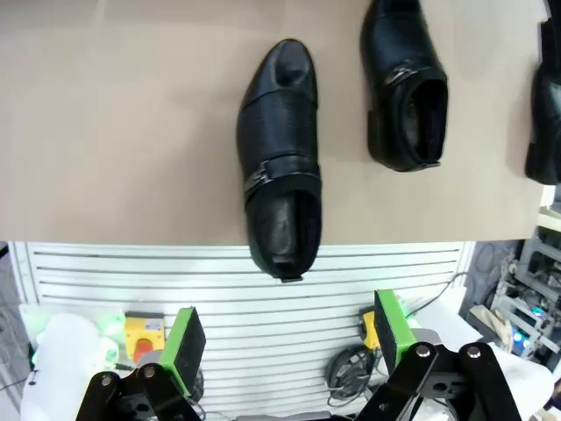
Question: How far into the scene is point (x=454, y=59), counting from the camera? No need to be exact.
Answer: 41 centimetres

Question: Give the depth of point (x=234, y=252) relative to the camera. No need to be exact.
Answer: 56 centimetres

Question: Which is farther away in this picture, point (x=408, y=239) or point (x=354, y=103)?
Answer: point (x=408, y=239)

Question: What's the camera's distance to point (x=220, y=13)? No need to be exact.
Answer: 32 centimetres

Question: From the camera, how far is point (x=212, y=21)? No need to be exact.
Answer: 32 centimetres

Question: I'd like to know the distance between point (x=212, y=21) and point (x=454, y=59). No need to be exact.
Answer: 37 centimetres

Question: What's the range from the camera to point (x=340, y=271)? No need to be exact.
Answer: 64 centimetres

